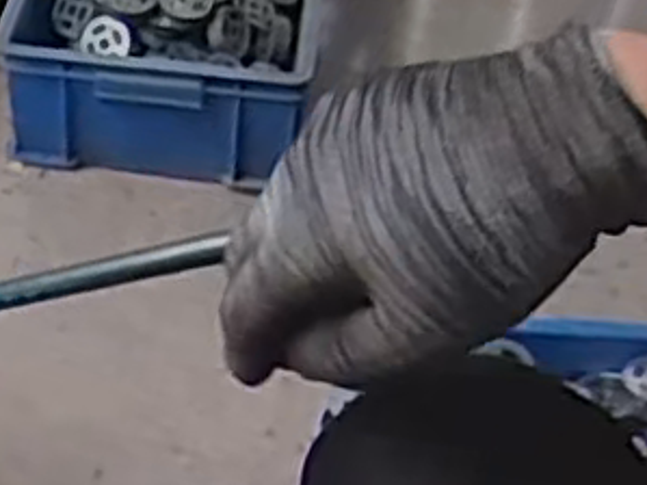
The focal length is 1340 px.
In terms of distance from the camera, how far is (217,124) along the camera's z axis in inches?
51.18

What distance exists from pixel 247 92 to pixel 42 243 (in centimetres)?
25.3

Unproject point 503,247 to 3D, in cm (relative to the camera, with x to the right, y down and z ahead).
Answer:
(5.2, 0.1, 39.7)

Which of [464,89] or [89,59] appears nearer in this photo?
[464,89]

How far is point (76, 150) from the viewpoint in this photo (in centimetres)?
130.7

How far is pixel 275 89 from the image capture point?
1.278 metres

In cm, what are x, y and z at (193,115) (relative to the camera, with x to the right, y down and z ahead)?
(-12.6, -12.3, 129.3)

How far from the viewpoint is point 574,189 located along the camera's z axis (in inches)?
15.47

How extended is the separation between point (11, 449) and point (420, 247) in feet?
2.495

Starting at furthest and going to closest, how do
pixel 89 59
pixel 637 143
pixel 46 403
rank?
pixel 89 59, pixel 46 403, pixel 637 143

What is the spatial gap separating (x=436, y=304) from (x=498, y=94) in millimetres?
65

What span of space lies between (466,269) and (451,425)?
0.485 feet

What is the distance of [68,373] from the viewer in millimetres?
1113

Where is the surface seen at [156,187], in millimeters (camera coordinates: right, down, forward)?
(-166, -55, 1330)

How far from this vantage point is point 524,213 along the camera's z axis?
395 mm

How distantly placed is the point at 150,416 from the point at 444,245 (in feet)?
2.469

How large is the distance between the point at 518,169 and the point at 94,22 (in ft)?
3.173

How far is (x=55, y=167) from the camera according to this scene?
1318 mm

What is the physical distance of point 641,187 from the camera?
1.308 ft

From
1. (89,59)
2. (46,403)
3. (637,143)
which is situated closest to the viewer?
(637,143)

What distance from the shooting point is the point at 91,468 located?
3.554ft

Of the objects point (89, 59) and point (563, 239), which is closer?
point (563, 239)
